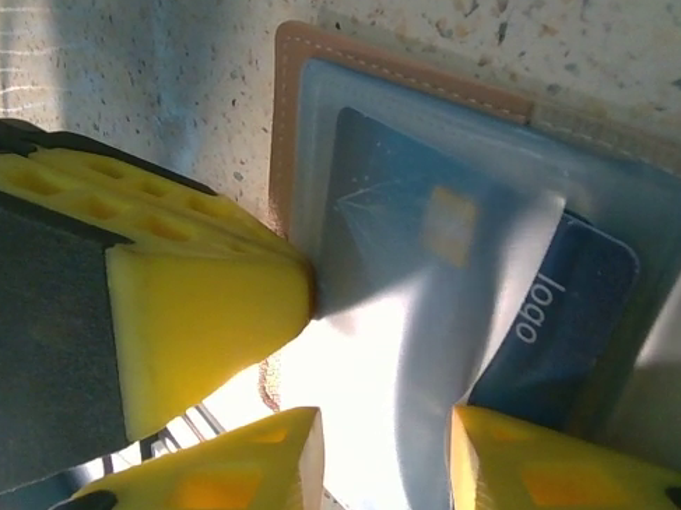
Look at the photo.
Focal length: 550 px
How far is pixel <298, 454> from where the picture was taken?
Approximately 0.074 metres
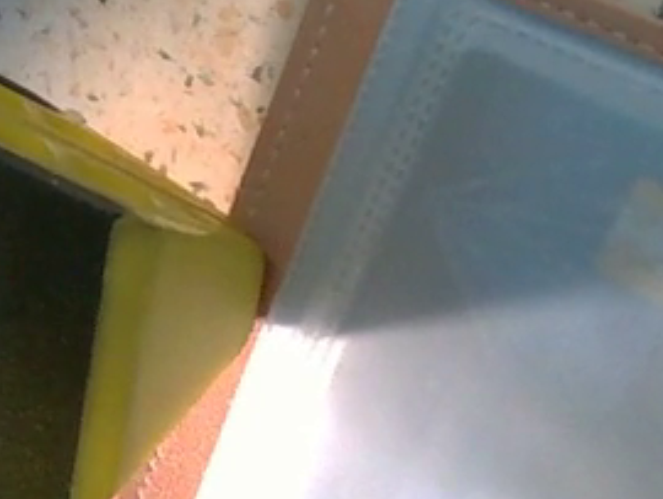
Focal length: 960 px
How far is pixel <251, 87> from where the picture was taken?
Approximately 0.136 metres
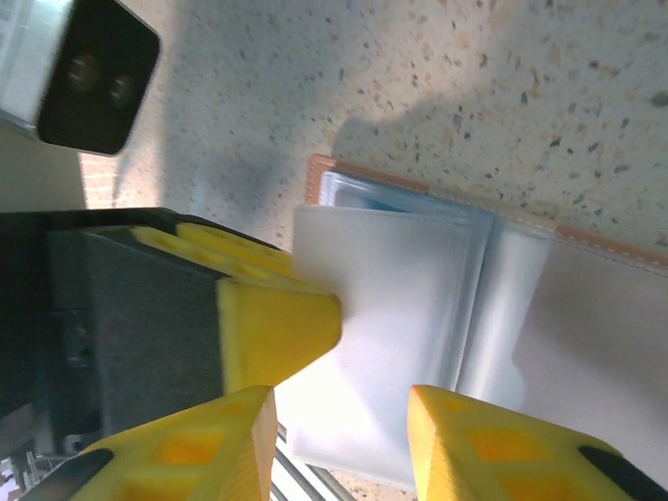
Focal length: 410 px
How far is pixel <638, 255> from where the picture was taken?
Approximately 0.094 metres
